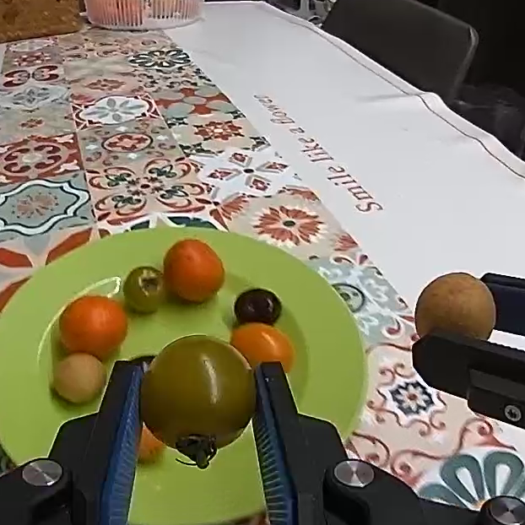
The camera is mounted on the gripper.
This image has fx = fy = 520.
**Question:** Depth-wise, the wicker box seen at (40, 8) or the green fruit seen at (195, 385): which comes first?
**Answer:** the green fruit

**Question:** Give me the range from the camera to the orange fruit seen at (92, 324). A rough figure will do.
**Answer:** 278 mm

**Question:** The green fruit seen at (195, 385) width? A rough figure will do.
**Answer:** 25 mm

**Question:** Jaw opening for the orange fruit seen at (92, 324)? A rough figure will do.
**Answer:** 38 mm

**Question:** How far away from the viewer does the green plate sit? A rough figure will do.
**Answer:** 219 mm

